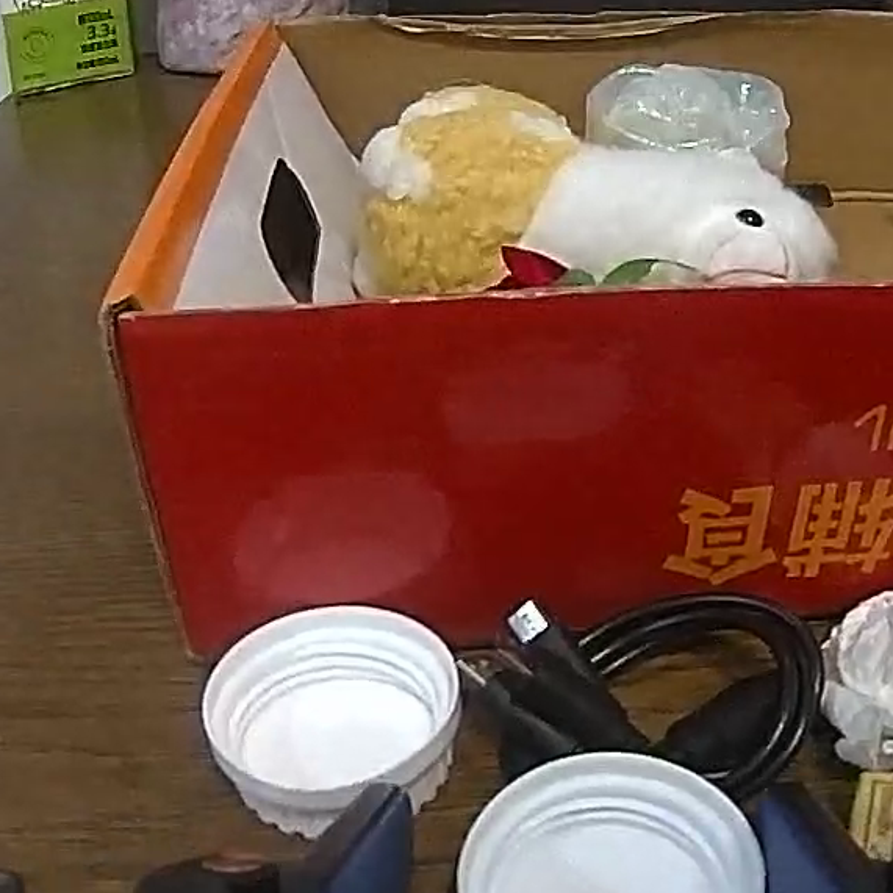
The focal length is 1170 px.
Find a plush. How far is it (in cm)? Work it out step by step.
Pixel: (469, 177)
Endpoints: (372, 193), (772, 177)
Size in pixels = √((772 − 372)² + (193 − 177)²) = 400 px
True size ≈ 10.0 cm
Depth = focal length × true size ÷ size in pixels = 1170 × 10.0 ÷ 400 = 29.2 cm
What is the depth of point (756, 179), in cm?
28.6
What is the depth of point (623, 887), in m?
0.151
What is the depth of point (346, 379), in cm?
17.2
